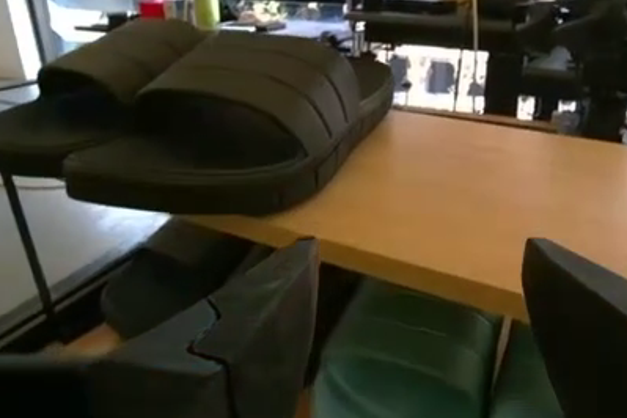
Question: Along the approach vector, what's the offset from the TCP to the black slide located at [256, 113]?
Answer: 13.6cm

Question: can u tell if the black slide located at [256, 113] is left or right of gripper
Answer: left

